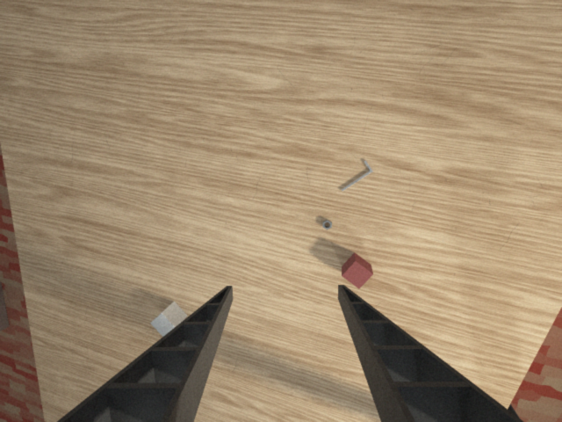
would 0.3 metres of forward travel leave the gripper short of the block near [356, 271]
(Y/N)
Answer:
N
would 0.5 metres of forward travel leave the gripper short of the nut
(Y/N)
Answer:
N
would 0.5 metres of forward travel leave the gripper short of the block near [169, 319]
(Y/N)
Answer:
N
would 0.7 metres of forward travel leave the gripper short of the surface at [157, 52]
(Y/N)
Answer:
N
